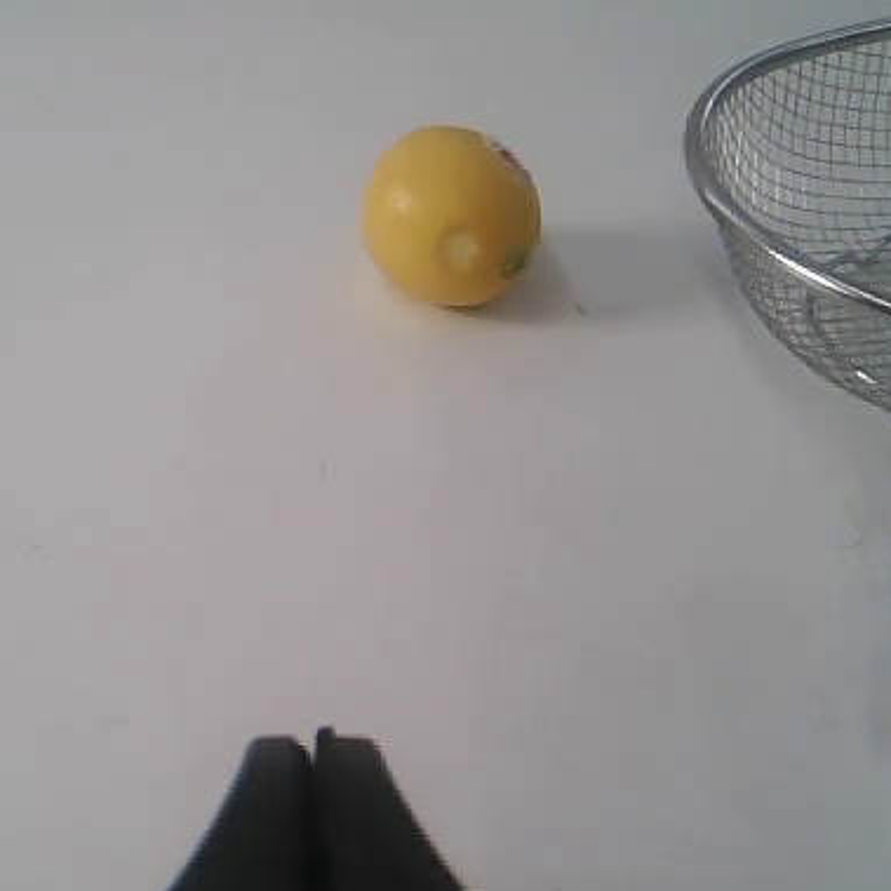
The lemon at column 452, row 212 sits 10.9 inches from the gripper's fingertips.
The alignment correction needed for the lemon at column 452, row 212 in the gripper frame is 1.9 inches to the right and 1.3 inches up.
